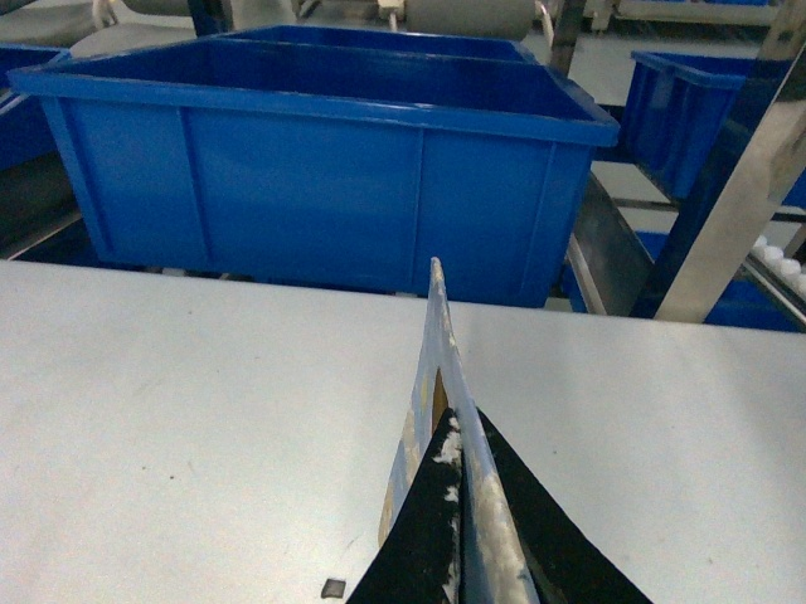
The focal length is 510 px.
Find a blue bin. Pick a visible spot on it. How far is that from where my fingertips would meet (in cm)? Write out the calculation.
Where the fingertips would meet: at (459, 427), depth ≈ 10.0 cm
Blue bin: at (314, 162), depth ≈ 40.3 cm
Forward = object depth - fingertip depth = 40.3 - 10.0 = 30.3 cm
Right of the fingertips ≈ -8.9 cm
Down from the fingertips ≈ -14.2 cm
Total distance = √(forward² + right² + down²) = √(30.3² + (-8.9)² + (-14.2)²) = 34.6 cm
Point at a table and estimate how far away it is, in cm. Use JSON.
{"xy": [189, 414], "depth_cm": 31.2}
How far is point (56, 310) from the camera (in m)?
0.370
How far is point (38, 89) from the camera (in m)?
0.386
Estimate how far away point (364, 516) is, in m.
0.269
